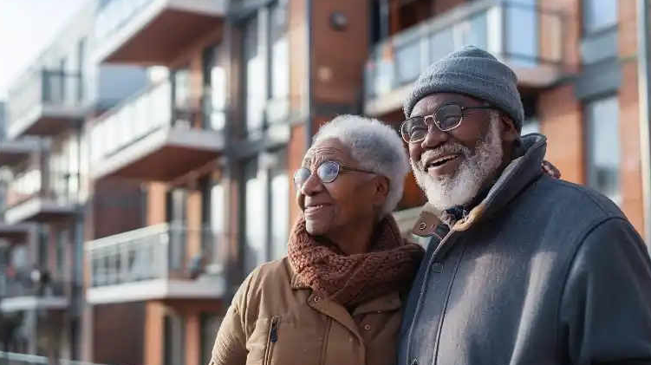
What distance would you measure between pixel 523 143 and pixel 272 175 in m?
14.7

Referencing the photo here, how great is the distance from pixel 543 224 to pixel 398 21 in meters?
15.1

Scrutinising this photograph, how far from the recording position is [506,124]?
2.97 metres

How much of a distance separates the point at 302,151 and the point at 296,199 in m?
12.7

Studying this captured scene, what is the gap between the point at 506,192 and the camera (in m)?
2.79

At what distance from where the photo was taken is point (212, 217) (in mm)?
20009

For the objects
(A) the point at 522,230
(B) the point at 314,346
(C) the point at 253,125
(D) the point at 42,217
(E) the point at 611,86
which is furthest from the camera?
(D) the point at 42,217

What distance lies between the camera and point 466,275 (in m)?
2.85

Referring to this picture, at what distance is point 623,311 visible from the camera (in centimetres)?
241

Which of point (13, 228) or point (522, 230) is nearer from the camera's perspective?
point (522, 230)

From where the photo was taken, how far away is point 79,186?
98.5 feet

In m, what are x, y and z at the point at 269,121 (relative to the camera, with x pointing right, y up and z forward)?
(-0.95, 1.03, 17.72)

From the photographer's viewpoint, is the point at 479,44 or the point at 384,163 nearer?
the point at 384,163

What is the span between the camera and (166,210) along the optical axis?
22.7 metres

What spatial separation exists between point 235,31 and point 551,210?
1657 centimetres

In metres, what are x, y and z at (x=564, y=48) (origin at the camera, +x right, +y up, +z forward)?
(2.94, 1.64, 12.88)

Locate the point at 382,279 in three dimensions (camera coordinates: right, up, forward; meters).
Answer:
(0.18, -0.31, 3.38)

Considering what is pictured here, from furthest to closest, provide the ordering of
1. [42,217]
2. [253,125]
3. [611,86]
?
[42,217], [253,125], [611,86]

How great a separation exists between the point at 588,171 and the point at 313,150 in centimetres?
926

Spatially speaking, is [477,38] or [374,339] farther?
[477,38]

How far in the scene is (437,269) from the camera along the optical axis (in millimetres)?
3013

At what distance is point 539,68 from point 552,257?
10734mm

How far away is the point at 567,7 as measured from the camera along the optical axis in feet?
41.8
